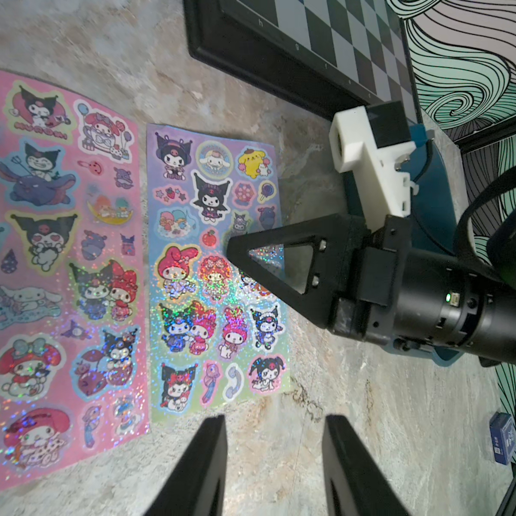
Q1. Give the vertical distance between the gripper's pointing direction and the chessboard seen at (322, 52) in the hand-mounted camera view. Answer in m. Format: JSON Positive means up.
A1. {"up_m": 0.130}

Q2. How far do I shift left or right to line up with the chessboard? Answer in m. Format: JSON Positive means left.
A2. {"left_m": -0.043}

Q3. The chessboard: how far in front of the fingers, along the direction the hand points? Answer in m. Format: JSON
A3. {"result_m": 0.257}

